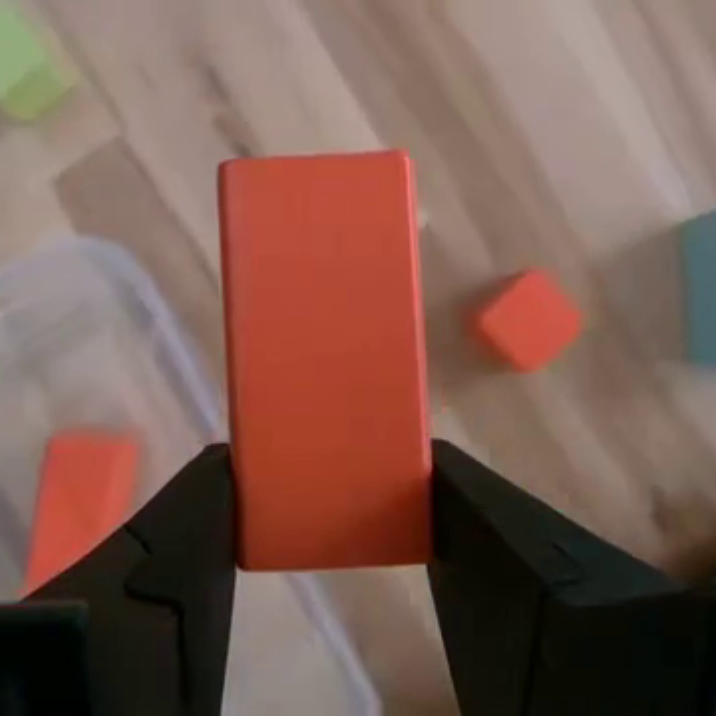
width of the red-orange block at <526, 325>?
3.4 centimeters
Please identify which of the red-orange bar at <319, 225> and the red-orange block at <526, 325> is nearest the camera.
The red-orange bar
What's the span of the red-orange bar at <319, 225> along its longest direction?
6.1 centimeters
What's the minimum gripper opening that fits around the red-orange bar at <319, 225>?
2.8 centimeters
